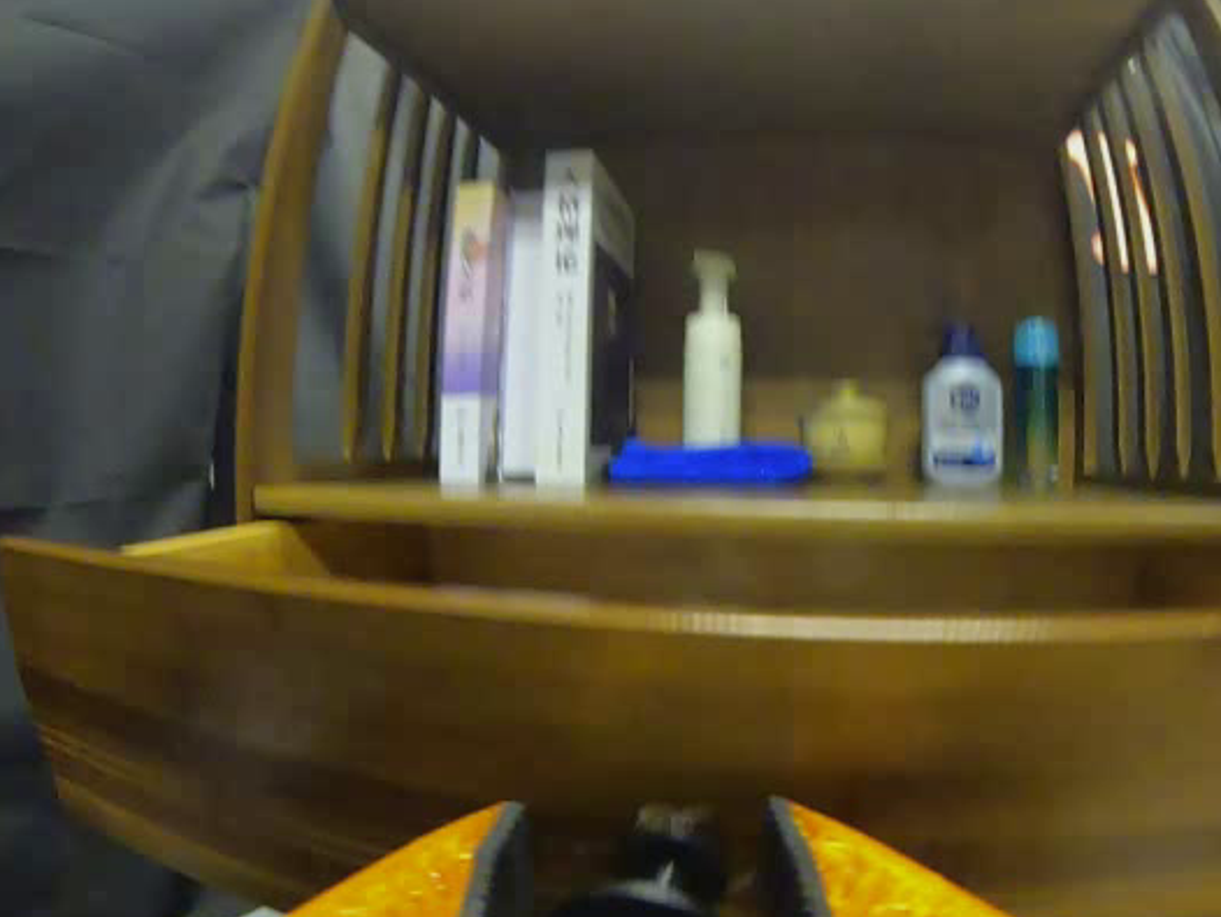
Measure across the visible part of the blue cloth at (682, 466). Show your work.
True span ≈ 13.7 cm
Endpoints: (609, 466), (813, 466)
Span in the image = 813 − 609 = 204 px
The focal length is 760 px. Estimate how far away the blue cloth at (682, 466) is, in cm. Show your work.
Distance from the camera = focal length × true span ÷ span in the image = 760 × 13.7 ÷ 204 = 51.0 cm
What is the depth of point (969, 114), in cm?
53.8
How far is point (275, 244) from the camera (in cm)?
35.9
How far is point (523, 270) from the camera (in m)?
0.514
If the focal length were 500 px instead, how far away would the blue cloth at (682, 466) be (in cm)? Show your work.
Distance from the camera = focal length × true span ÷ span in the image = 500 × 13.7 ÷ 204 = 33.6 cm
